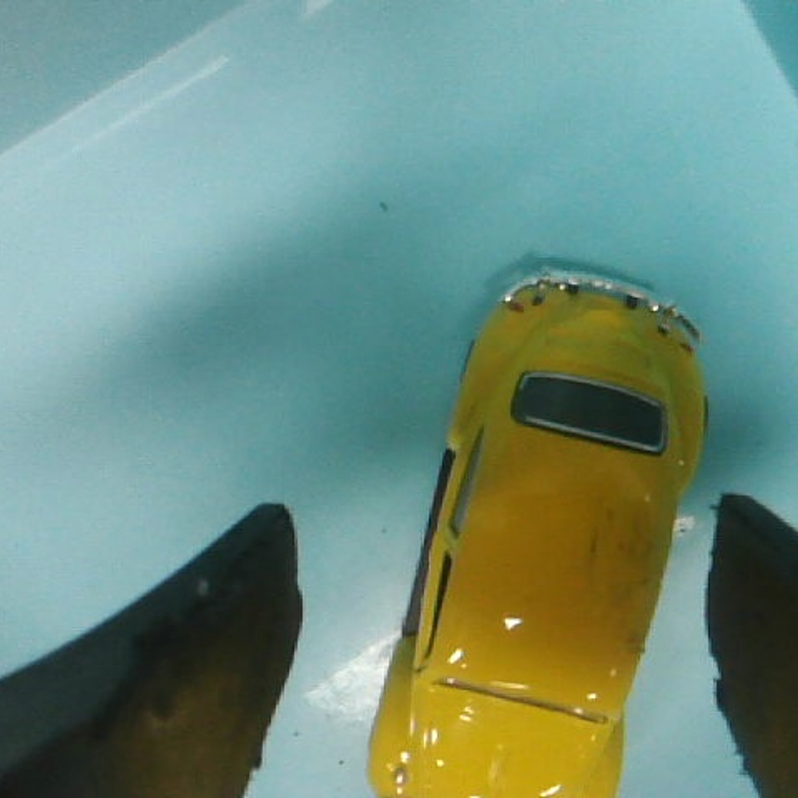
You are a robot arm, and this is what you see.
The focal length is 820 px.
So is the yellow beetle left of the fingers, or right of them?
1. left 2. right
2.
